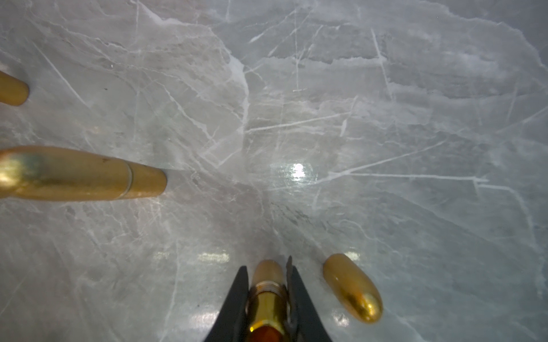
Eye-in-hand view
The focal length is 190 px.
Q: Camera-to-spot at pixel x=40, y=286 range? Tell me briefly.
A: Roughly 121 mm from the viewpoint.
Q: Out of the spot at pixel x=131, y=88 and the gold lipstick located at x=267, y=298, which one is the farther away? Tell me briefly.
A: The spot at pixel x=131, y=88, it's more distant.
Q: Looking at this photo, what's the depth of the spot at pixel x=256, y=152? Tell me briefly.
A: I'd say 128 mm.
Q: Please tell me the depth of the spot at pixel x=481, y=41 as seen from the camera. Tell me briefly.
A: Approximately 133 mm.
